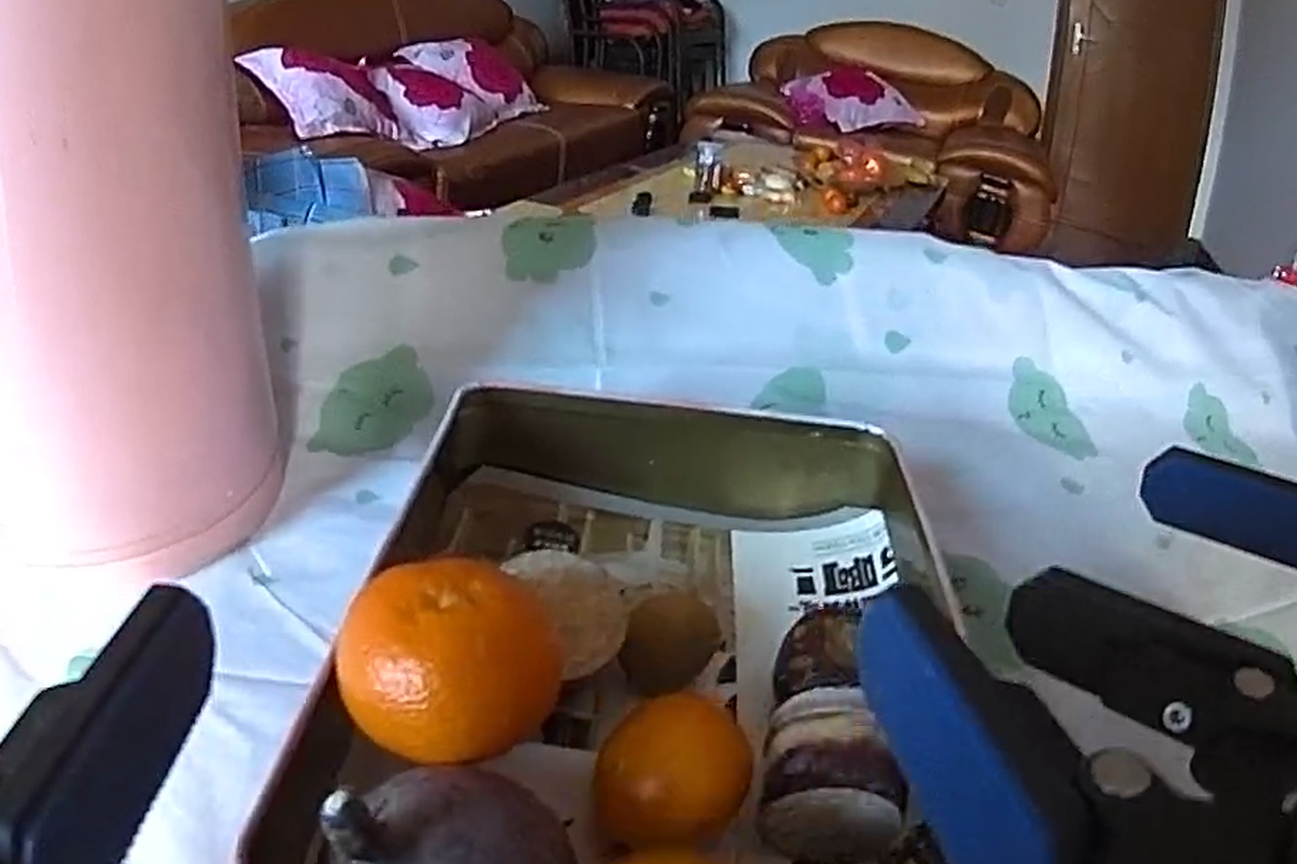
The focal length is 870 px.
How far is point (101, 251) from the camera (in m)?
0.225
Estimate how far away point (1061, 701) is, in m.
0.217
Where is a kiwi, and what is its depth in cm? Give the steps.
Position in the image: (671, 625)
Opposite edges: (631, 685), (698, 598)
Size in the image = √((698 − 631)² + (685 − 598)²) = 110 px
Real size ≈ 3.0 cm
Depth = focal length × real size ÷ size in the image = 870 × 3.0 ÷ 110 = 23.7 cm
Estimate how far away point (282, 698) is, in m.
0.223
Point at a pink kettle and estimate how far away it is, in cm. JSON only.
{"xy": [23, 9], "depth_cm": 18.7}
